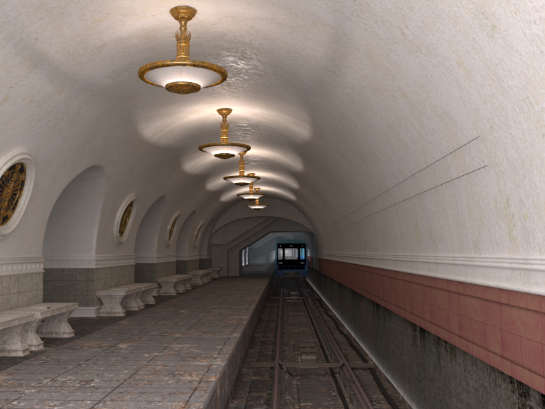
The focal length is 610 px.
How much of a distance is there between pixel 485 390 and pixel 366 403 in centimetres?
297

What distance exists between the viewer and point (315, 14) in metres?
6.14

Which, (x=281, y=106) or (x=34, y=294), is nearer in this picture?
(x=34, y=294)

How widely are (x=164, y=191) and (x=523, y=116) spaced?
13.3 m

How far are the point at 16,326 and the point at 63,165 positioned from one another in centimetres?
286

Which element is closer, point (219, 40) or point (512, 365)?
point (512, 365)

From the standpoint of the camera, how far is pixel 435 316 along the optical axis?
724 centimetres

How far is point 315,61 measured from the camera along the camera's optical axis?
7554 millimetres

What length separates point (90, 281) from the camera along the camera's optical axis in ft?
40.0

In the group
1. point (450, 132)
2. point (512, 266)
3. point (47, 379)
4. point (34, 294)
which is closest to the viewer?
point (512, 266)

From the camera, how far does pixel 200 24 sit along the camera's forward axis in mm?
7325

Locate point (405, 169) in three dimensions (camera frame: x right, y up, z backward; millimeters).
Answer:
(1659, 440, -7734)

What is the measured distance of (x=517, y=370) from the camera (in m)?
4.75

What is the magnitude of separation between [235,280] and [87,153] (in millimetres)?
18319

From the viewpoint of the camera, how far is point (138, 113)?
10.3 m

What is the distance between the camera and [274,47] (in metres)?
7.71

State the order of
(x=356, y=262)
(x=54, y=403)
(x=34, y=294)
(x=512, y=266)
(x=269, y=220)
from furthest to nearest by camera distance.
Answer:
1. (x=269, y=220)
2. (x=356, y=262)
3. (x=34, y=294)
4. (x=54, y=403)
5. (x=512, y=266)

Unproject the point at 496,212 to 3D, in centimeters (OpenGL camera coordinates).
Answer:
(181, -6, -504)

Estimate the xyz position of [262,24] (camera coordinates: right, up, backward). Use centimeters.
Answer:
(-12, 207, -704)

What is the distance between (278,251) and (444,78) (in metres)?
35.9

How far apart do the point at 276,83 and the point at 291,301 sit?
69.5 feet

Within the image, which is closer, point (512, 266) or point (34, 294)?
point (512, 266)

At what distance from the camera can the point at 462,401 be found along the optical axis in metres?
6.55
